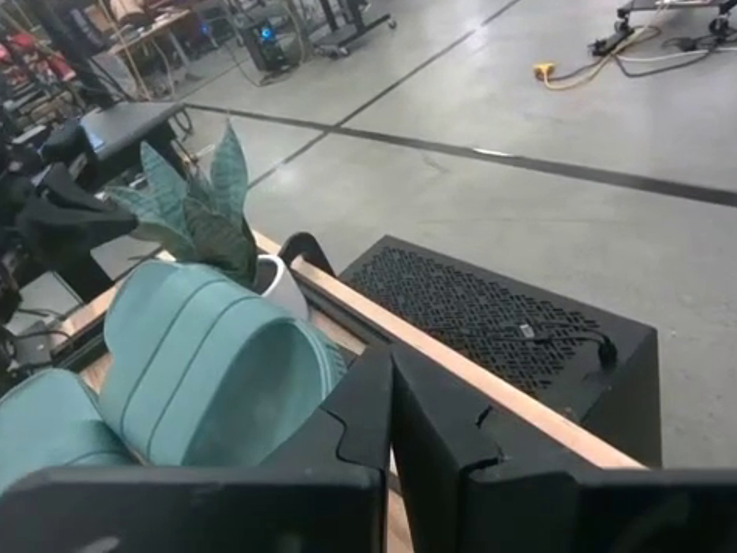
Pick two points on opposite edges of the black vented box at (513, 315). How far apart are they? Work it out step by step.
Actual size ≈ 59.9 cm
Edge pixels: (382, 238), (657, 401)
Apparent size = √((657 − 382)² + (401 − 238)²) = 320 px
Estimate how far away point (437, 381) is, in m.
0.085
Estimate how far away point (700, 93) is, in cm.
207.9
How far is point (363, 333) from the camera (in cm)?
51.8
